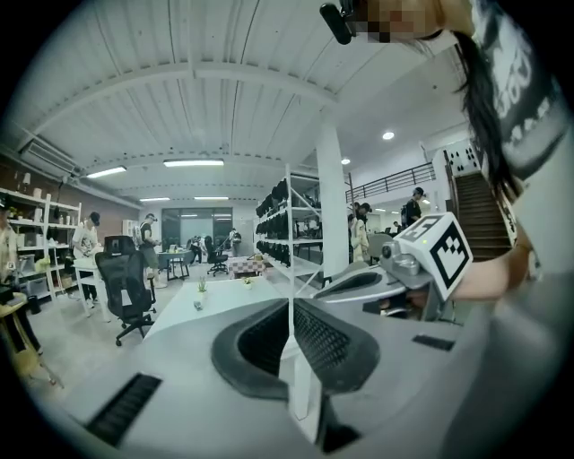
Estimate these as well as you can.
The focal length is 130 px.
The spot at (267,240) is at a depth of 2.59 m.
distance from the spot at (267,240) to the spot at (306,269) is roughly 1.04 m
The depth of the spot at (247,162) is 2.78 m.
